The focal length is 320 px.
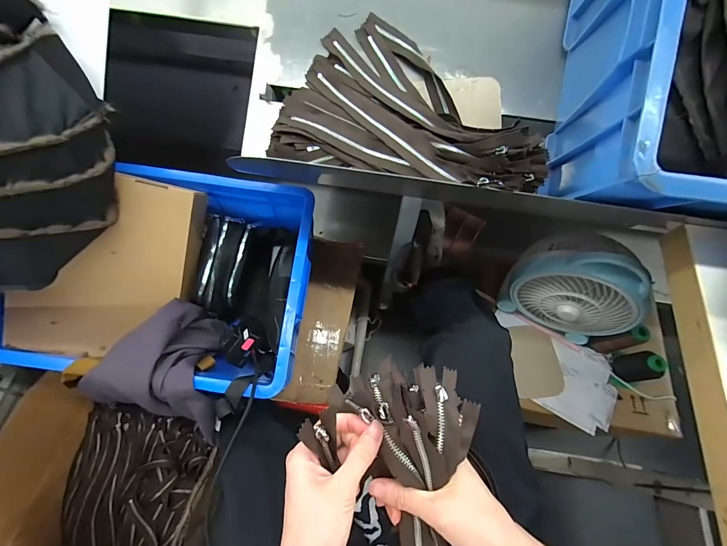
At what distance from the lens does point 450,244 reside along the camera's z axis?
0.906 metres

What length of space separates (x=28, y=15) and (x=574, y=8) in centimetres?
80.8

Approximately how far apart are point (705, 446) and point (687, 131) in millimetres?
325

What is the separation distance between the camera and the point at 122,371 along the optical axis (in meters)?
0.465

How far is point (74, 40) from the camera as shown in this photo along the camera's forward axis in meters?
0.518

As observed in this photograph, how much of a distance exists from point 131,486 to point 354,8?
1113mm

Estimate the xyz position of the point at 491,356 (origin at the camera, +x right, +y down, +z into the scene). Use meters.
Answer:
(0.168, 0.109, 0.430)

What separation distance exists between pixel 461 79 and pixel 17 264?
2.183 ft

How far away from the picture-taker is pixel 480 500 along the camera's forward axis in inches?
10.17

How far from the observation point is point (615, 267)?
1.638ft

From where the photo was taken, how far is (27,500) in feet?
2.404

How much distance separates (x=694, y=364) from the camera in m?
0.351

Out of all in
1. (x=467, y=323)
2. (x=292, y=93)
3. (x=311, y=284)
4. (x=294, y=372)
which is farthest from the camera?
(x=311, y=284)

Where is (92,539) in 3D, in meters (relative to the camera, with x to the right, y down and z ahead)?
(-0.654, 0.640, 0.778)

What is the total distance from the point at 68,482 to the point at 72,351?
50.1 cm

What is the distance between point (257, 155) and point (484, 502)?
500 mm

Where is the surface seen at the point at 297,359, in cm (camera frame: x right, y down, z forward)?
(-14.1, 18.5, 69.4)

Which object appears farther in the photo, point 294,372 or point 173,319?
point 294,372

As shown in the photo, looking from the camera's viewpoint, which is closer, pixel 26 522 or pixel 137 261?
pixel 137 261

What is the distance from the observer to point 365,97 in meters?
0.472

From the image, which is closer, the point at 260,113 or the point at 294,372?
the point at 260,113

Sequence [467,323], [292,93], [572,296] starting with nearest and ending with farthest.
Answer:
[467,323] → [292,93] → [572,296]

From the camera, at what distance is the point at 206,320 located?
1.989 ft
